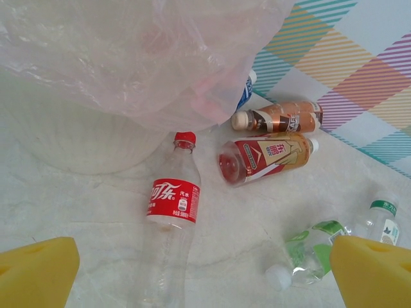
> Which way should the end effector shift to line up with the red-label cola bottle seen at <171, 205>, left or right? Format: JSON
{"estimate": "left"}
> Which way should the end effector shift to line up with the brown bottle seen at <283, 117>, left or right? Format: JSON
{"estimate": "right"}
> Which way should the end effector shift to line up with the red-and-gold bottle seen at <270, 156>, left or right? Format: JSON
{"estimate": "right"}
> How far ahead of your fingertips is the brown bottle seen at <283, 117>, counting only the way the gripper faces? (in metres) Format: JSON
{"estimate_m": 0.347}
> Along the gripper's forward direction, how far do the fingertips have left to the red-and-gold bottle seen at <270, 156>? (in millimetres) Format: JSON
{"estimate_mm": 262}
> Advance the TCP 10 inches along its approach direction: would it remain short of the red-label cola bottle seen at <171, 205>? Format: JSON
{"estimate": false}
